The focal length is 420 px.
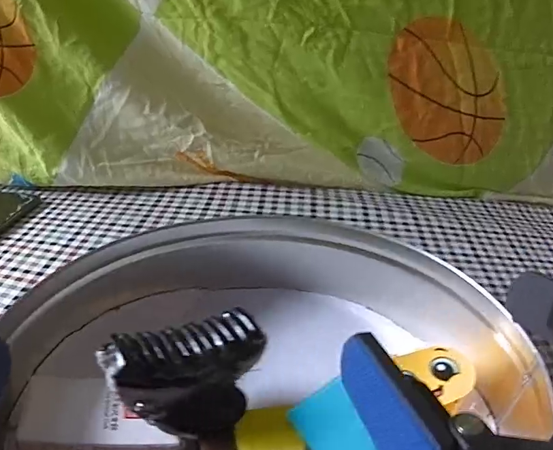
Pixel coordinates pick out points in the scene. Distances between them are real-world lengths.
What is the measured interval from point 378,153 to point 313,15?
16.8cm

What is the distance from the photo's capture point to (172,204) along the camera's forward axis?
435 mm

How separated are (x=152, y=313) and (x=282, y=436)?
0.423ft

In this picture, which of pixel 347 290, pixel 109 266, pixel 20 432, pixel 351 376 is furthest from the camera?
pixel 347 290

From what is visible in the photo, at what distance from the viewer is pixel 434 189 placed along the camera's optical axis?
485 millimetres

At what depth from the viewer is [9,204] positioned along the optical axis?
0.39m

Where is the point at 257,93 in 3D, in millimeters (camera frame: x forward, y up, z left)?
(417, 136, 16)

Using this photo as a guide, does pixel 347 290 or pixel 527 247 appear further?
pixel 527 247

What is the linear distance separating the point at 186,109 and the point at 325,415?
1.150 ft

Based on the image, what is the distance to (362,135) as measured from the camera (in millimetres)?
442

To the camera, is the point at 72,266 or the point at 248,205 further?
the point at 248,205

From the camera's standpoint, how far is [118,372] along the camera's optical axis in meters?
0.14

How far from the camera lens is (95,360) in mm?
219

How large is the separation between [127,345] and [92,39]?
1.159 feet

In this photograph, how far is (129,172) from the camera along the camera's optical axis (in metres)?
0.45

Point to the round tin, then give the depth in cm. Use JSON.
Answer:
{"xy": [255, 232], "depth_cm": 27.4}

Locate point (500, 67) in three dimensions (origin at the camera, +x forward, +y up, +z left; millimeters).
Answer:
(392, 166, -259)

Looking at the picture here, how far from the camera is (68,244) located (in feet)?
1.15
